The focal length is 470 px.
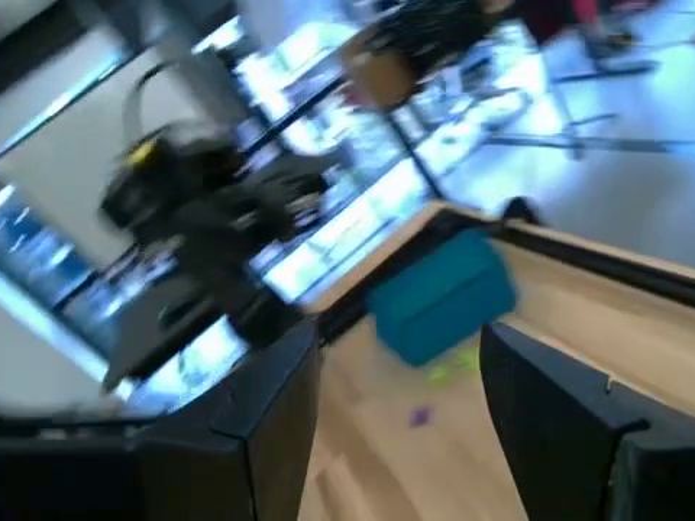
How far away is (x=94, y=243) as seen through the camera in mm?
3156

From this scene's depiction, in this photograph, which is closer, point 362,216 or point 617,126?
point 617,126

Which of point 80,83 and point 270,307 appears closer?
point 270,307

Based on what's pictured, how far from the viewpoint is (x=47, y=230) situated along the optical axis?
322.6cm

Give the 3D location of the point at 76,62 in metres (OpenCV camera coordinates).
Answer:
(-1.731, -1.262, 3.028)

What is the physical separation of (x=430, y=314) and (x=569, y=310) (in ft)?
0.51

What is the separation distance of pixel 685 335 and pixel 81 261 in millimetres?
3660

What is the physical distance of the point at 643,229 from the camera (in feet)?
5.78

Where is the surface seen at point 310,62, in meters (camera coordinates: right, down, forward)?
(-0.256, -1.388, 3.300)

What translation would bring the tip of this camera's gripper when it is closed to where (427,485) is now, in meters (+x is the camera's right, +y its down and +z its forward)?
(0.065, 0.203, 0.349)

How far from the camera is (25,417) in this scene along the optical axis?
66.6 centimetres

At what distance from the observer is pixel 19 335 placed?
3175mm

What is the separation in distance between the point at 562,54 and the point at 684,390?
3899mm

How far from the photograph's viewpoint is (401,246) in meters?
0.86

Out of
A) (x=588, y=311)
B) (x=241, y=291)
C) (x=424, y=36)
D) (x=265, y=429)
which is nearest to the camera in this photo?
(x=265, y=429)

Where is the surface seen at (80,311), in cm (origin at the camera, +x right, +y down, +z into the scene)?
(-194.2, 37.4, 346.5)

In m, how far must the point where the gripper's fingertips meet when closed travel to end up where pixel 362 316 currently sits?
0.68

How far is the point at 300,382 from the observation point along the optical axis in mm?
82

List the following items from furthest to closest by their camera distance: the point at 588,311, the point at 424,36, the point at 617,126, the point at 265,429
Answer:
1. the point at 617,126
2. the point at 424,36
3. the point at 588,311
4. the point at 265,429

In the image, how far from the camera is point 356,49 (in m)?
2.25

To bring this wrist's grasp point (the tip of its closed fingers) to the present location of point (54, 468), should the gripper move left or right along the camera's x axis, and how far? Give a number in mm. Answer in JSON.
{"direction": "left", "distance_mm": 36}

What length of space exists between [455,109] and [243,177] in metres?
3.46

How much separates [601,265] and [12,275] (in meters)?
3.79

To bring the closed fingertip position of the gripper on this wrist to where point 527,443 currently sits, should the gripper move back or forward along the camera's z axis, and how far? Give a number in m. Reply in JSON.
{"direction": "back", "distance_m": 0.027}

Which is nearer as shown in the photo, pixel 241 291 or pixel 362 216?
pixel 241 291

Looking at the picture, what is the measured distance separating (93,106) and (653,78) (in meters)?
3.32

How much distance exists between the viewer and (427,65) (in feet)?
7.44
